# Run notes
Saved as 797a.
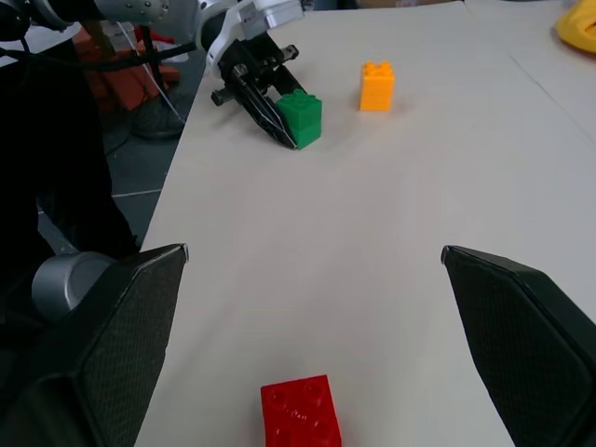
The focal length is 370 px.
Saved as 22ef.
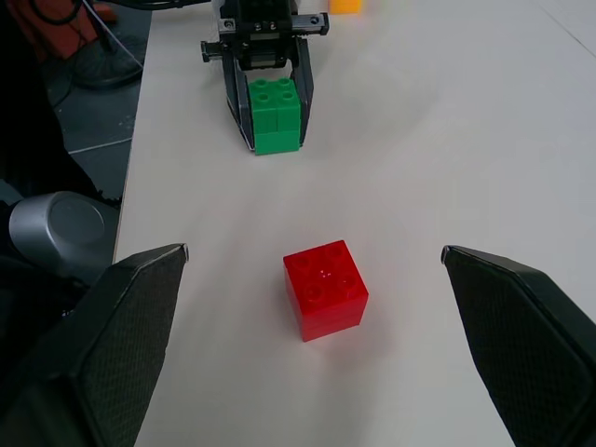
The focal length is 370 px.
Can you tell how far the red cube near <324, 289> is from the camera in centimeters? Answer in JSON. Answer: {"answer_cm": 15.5}
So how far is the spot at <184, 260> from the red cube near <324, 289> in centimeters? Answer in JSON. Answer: {"answer_cm": 7.1}
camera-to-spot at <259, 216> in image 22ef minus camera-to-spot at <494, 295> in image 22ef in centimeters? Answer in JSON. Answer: {"answer_cm": 15.1}
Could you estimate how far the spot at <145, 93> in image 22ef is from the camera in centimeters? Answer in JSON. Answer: {"answer_cm": 30.7}
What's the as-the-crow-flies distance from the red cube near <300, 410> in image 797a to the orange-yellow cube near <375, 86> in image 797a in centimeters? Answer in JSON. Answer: {"answer_cm": 30.6}
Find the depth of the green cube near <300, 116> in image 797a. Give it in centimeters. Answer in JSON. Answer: {"answer_cm": 31.9}
